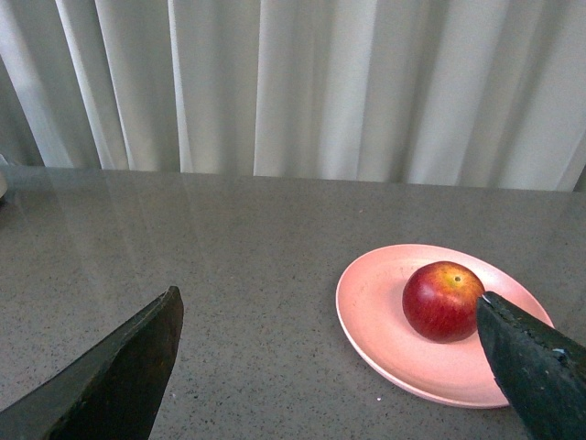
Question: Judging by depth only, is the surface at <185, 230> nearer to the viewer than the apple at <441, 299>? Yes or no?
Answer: No

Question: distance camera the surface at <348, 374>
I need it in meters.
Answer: 0.35 m

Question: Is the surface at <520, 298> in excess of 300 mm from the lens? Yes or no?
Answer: Yes

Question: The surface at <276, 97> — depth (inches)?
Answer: 26 in

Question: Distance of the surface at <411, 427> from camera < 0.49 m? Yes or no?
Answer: Yes

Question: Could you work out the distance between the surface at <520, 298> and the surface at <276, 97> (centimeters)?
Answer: 49 cm

